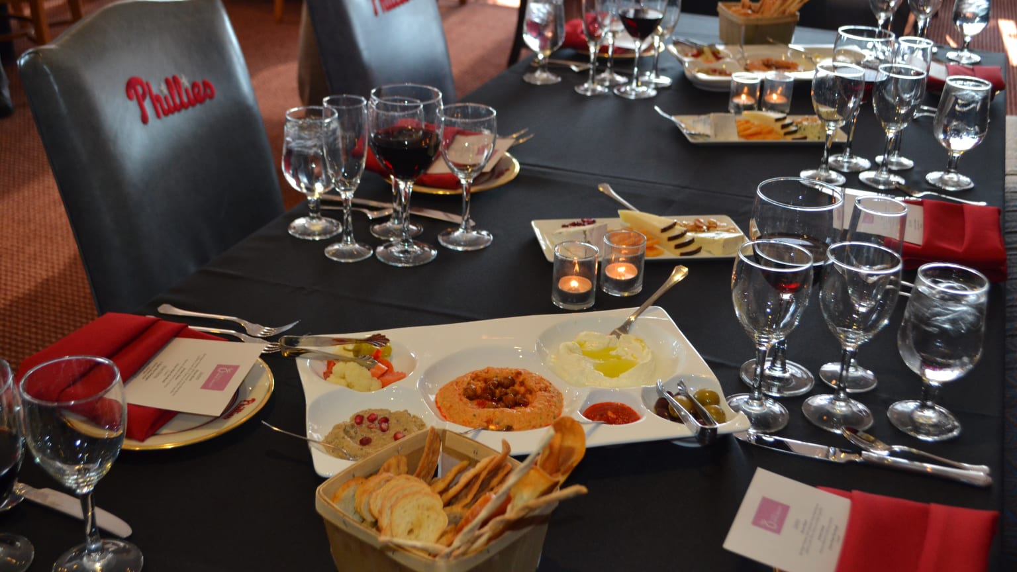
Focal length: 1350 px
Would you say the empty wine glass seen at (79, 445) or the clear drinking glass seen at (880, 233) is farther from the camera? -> The clear drinking glass
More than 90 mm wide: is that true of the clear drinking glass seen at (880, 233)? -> Nope
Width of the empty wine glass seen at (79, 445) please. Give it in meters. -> About 0.07 m
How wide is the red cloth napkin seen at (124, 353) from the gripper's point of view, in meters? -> About 0.12 m
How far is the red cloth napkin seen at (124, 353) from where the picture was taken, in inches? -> About 49 in
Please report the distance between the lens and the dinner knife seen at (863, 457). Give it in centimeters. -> About 119 cm
